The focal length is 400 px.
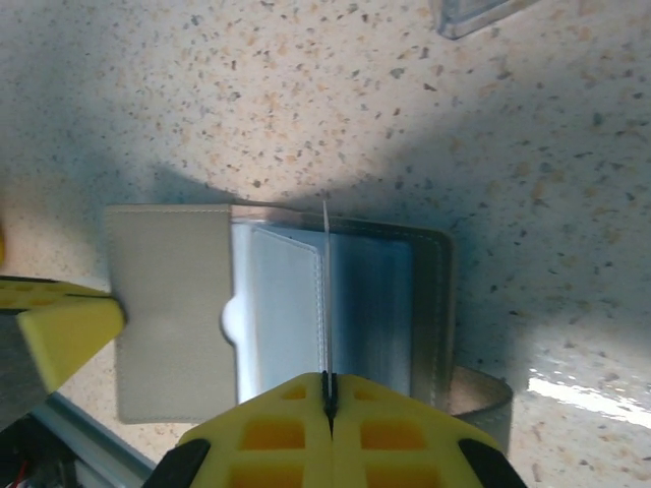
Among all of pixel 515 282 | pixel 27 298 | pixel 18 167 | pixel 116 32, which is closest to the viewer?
pixel 515 282

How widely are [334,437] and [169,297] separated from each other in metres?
0.136

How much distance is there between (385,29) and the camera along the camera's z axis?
0.406ft

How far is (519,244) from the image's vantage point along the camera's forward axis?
0.375ft

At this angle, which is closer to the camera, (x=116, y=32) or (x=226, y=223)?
(x=226, y=223)

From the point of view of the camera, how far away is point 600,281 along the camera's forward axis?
0.105 meters

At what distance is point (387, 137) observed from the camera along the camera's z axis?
130 mm

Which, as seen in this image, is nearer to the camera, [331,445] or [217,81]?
[331,445]

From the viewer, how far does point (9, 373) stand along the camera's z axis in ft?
0.481

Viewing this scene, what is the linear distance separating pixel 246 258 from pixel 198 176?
0.048 m

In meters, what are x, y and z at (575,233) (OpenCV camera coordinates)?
(0.067, -0.004, 0.106)

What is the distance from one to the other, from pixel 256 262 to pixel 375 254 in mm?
54

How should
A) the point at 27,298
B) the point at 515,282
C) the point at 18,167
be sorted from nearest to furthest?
the point at 515,282, the point at 27,298, the point at 18,167

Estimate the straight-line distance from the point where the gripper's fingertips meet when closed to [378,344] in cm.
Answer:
4.4

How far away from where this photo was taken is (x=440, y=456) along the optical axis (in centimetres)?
5.9

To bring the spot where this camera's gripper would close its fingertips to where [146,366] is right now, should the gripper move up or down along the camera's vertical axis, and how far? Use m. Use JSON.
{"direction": "down", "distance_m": 0.021}

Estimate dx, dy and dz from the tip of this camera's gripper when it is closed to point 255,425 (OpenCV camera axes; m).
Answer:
(-0.014, -0.003, -0.023)

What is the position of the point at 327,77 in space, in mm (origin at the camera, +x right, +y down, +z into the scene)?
(0, -59, 138)

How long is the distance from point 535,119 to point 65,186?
27.0 centimetres

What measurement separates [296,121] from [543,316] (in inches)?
4.15

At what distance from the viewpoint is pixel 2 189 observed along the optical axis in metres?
0.313

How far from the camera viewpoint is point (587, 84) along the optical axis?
9.9 cm

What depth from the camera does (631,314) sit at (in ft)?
0.337

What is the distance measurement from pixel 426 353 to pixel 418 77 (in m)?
0.087

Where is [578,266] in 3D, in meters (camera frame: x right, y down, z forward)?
(0.068, 0.005, 0.107)

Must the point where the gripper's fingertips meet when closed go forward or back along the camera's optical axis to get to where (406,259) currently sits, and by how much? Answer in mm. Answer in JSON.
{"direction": "forward", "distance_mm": 38}

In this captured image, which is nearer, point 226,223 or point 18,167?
point 226,223
